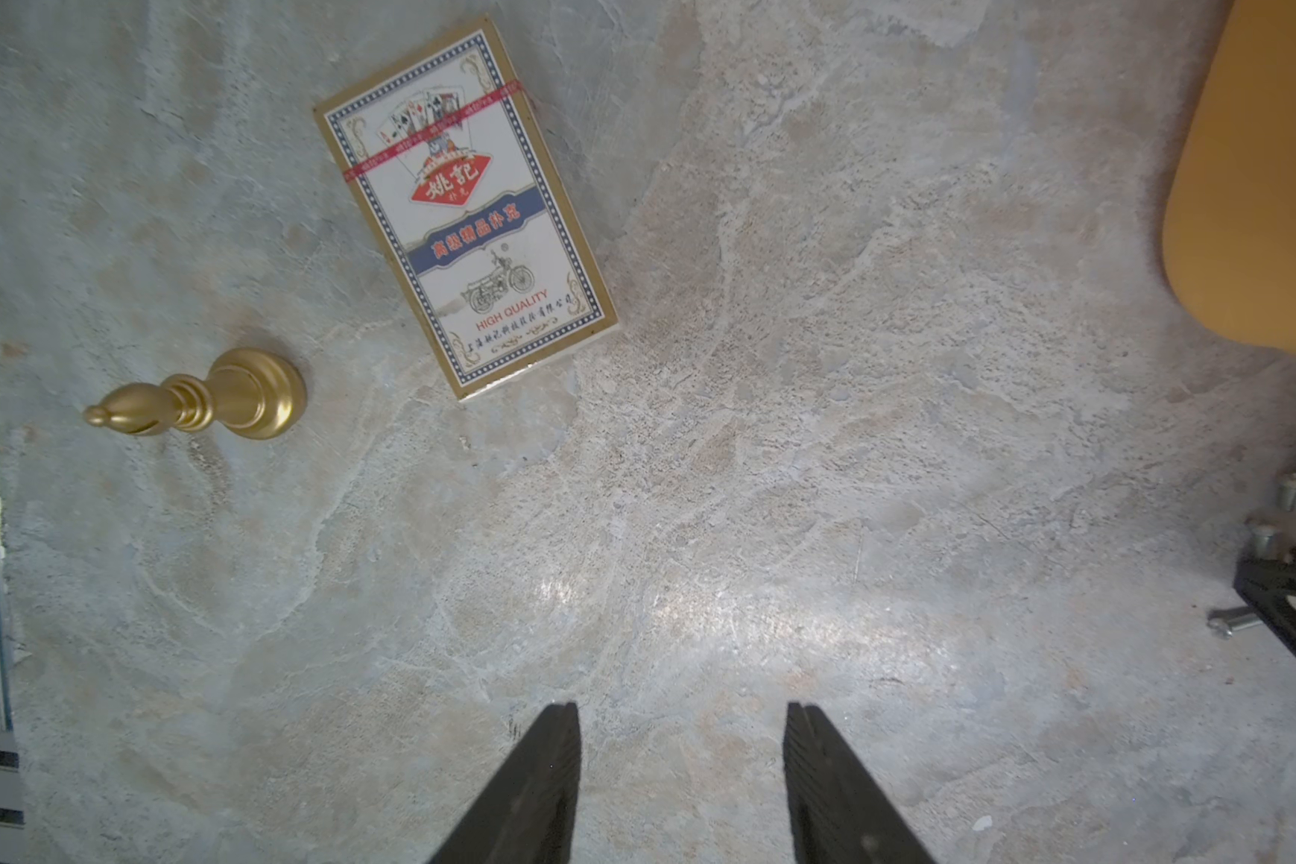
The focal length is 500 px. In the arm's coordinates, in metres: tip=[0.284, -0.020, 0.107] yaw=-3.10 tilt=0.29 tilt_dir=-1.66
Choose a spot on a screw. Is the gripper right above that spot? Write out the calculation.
Screw: at (1223, 623)
Where the gripper would land: (680, 527)
Error right in the picture ≈ 0.218 m
Error up in the picture ≈ -0.040 m
Picture right, in the arm's axes = (cos(yaw), sin(yaw)) = (cos(-3.10), sin(-3.10)) = (-0.999, -0.042)
Picture up, in the arm's axes = (-sin(yaw), cos(yaw)) = (0.042, -0.999)
Move = error right * picture right + error up * picture up = 0.218 * (-0.999, -0.042) + (-0.040) * (0.042, -0.999) = (-0.219, 0.031) m
Target = tip + move = (0.284, -0.020) + (-0.219, 0.031) = (0.065, 0.011) m
Length of the move = sqrt((-0.219)^2 + 0.031^2) = 0.221 m
Lined up (within 0.02 m)? 0.221 >= 0.02, so no
